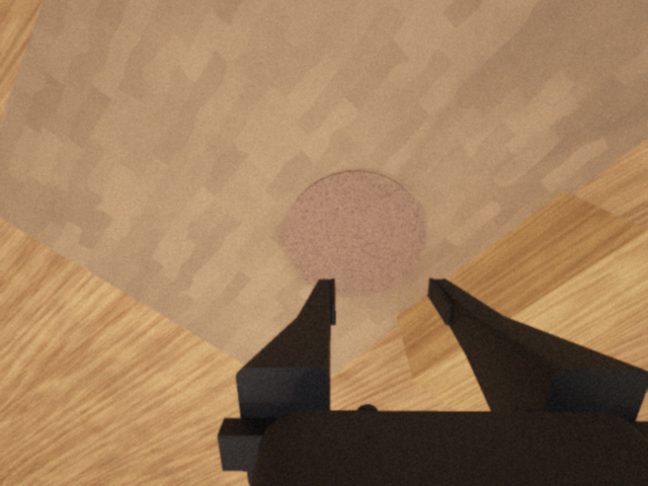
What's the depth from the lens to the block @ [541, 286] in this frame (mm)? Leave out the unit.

179

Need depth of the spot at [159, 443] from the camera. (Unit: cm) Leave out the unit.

36.4

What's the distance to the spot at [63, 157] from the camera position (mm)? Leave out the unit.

212

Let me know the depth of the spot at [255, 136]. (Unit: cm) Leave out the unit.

20.1

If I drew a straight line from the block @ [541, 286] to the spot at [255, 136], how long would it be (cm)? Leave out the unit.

19.3

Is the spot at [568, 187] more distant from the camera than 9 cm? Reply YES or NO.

YES

